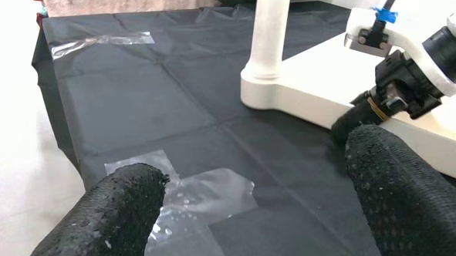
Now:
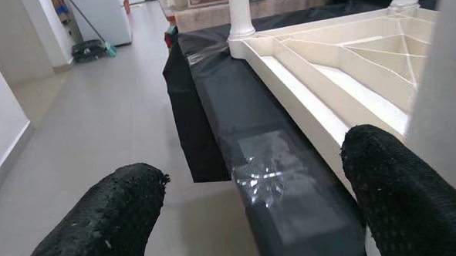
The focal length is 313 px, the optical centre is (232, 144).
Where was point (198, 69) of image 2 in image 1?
[64, 65]
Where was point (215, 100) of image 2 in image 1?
[81, 110]
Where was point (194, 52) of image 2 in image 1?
[63, 43]
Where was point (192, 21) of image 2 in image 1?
[65, 5]
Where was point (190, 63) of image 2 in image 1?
[54, 57]
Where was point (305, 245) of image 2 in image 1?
out of view
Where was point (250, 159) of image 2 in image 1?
hidden
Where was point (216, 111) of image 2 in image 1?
[81, 125]
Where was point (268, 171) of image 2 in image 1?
hidden
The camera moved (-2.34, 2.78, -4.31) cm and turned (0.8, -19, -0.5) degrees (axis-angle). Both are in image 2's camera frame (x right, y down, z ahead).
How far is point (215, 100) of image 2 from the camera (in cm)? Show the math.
Same point in image 1: (81, 110)
Lens distortion: small
Corrected for the turn = (81, 110) rotated by (-0.8, 19, 0.5) degrees = (195, 117)
Parallax in x = 195 - 215 = -20 px
Pixels from centre = 195 - 232 = -37 px
Depth = (focal length * move right - pixels from centre * move ahead) / parallax = (313 * (-2.34) - (-37) * (-4.31)) / (-20) = (-732.42 - 159.47) / (-20) = -891.89 / (-20) = 44.6 cm
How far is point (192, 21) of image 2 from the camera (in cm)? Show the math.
Same point in image 1: (65, 5)
Lens distortion: small
Corrected for the turn = (65, 5) rotated by (-0.8, 19, 0.5) degrees = (184, 24)
Parallax in x = 184 - 192 = -8 px, too small to triangulate
Estimated depth ~ 113.9 cm
